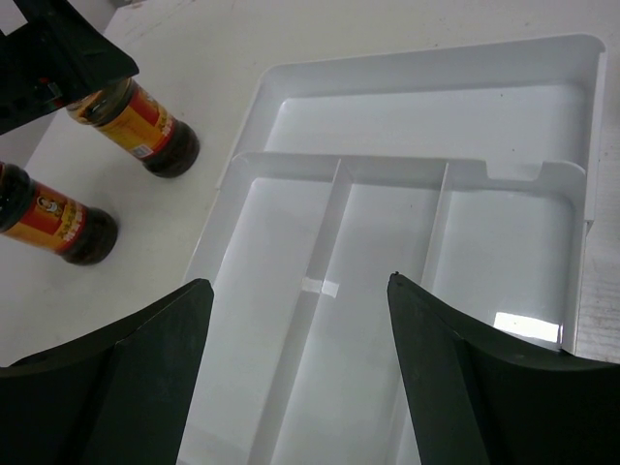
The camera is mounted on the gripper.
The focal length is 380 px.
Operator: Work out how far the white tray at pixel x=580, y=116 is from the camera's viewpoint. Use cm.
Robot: Around 26.5 centimetres
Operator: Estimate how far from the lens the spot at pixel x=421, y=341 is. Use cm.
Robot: Around 10.4 centimetres
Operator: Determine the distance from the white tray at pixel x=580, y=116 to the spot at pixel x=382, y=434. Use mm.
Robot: Around 255 millimetres
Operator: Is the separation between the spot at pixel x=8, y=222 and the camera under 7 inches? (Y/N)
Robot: N
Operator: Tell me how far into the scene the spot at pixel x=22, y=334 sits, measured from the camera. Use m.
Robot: Around 0.421 metres
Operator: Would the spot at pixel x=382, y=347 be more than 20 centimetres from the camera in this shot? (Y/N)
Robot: Y
